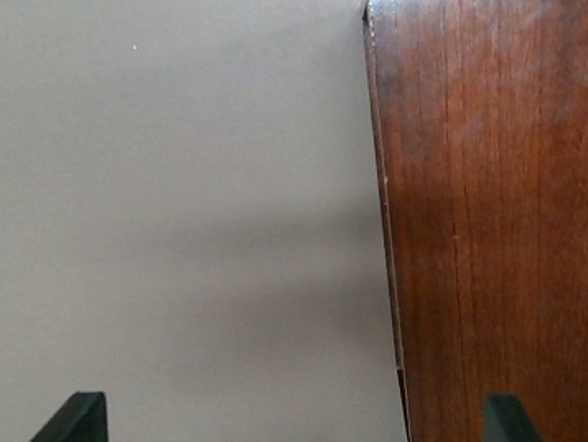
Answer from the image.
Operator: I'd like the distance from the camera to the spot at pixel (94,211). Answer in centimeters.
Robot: 60.6 centimeters
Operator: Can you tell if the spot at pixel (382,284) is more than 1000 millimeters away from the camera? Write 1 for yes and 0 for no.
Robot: 0
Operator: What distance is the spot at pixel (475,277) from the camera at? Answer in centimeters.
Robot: 37.5 centimeters
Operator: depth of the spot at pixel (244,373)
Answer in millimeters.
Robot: 634 millimeters
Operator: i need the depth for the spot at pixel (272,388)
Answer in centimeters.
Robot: 63.6 centimeters
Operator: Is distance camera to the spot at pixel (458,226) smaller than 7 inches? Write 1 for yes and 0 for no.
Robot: 0
